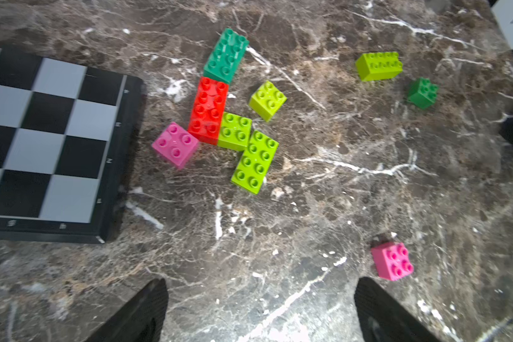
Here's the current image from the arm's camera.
Which way in the frame, right or left, does the dark green lego brick @ column 423, row 91 need to be nudged to align with the gripper? Answer: left
For the green toy block @ column 257, row 157 to reach the location of the dark green lego brick @ column 423, row 91, what distances along the camera's left/right, up/down and forward/back are needed? Give it in mm. Answer: 254 mm right / 98 mm up / 85 mm forward
